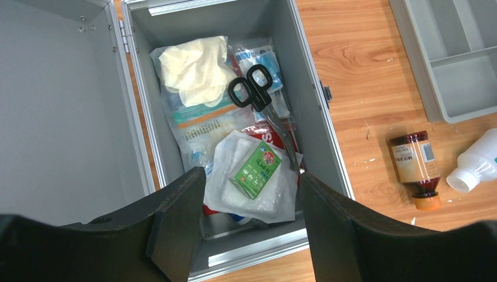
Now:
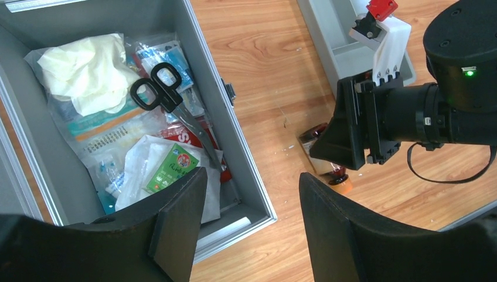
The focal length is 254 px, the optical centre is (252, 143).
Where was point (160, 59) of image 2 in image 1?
[255, 61]
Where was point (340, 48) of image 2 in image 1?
[440, 60]
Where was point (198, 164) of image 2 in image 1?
[279, 164]
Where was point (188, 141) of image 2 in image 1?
[271, 141]
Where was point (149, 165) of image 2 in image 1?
[236, 158]
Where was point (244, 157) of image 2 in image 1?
[333, 161]
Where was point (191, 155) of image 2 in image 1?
[276, 154]
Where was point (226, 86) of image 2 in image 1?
[324, 88]
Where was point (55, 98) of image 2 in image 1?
[167, 89]
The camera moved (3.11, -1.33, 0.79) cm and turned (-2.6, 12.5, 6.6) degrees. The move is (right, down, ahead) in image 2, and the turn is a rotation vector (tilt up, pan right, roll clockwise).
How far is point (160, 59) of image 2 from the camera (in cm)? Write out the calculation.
In image 1: (255, 61)
Lens distortion: small
With the camera's turn undone = (255, 61) rotated by (2.6, -12.5, -6.6) degrees = (188, 49)
Disparity in x = 188 - 160 = 28 px
Pixels from centre = 188 - 252 = -64 px
Depth = (focal length * move right - pixels from centre * move ahead) / disparity = (254 * 3.11 - (-64) * 0.79) / 28 = (789.94 - (-50.56)) / 28 = 840.5 / 28 = 30.0 cm
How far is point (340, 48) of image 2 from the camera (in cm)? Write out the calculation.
In image 1: (440, 60)
Lens distortion: small
With the camera's turn undone = (440, 60) rotated by (2.6, -12.5, -6.6) degrees = (358, 42)
Disparity in x = 358 - 340 = 18 px
Pixels from centre = 358 - 252 = 106 px
Depth = (focal length * move right - pixels from centre * move ahead) / disparity = (254 * 3.11 - 106 * 0.79) / 18 = (789.94 - 83.74) / 18 = 706.2 / 18 = 39.2 cm
